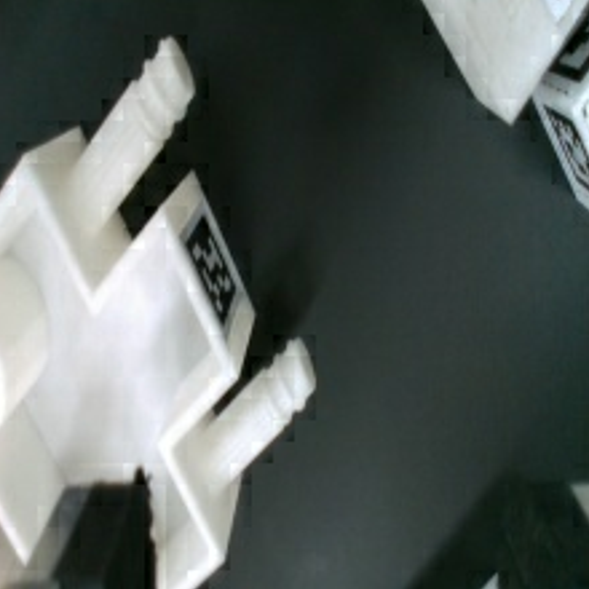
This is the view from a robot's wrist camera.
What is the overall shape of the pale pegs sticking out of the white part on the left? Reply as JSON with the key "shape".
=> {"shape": "cylindrical"}
Given 20 inches, is the spot at 510,461 nearer the camera than that?
=> Yep.
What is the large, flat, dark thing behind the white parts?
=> It is a plain dark surface that the white parts seem to be resting on.
Need the closer of the spot at 464,485 and the tag located at 212,269 to the camera. Answer in a sentence.
=> The closer one is the tag located at 212,269.
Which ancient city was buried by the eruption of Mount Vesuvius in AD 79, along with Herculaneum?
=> Pompeii
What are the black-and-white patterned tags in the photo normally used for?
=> Visual tracking or identification by a camera
